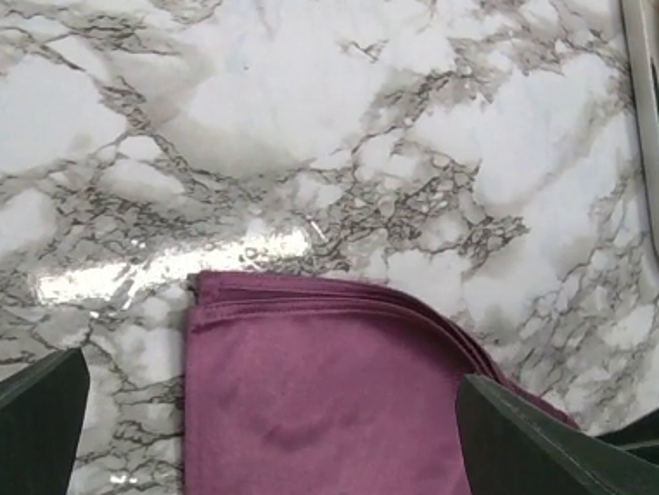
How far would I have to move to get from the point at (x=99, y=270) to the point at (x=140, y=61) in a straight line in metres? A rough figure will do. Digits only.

0.09

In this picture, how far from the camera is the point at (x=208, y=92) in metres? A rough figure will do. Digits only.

0.29

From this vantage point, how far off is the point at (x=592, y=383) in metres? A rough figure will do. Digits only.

0.45

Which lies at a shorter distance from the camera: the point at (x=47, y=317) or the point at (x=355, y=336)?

point at (x=47, y=317)

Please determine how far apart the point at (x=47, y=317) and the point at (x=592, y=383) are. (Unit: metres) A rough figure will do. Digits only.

0.36

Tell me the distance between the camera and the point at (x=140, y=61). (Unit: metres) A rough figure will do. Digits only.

0.27

